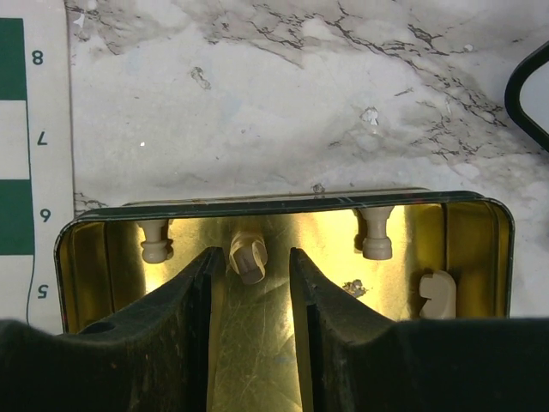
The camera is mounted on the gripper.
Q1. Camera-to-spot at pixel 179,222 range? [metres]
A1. 0.181 m

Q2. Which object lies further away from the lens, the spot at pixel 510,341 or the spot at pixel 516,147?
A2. the spot at pixel 516,147

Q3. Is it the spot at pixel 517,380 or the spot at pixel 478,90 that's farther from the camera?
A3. the spot at pixel 478,90

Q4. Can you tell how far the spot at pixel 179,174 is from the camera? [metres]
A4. 0.182 m

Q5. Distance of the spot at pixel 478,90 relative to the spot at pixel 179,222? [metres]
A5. 0.163 m

